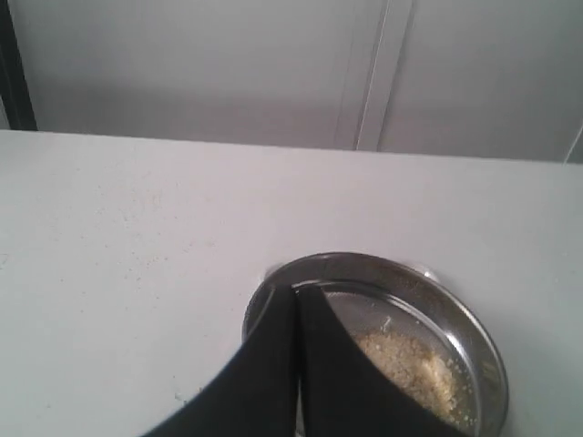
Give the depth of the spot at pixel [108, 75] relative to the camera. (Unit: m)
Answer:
0.973 meters
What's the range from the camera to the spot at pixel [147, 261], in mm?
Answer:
486 millimeters
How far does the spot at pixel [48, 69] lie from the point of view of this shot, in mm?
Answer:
969 millimeters
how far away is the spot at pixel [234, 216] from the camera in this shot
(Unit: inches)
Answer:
22.4 inches
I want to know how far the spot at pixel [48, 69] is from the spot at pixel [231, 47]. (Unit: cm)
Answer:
39.9 centimeters
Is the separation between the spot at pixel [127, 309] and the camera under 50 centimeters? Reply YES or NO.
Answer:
YES
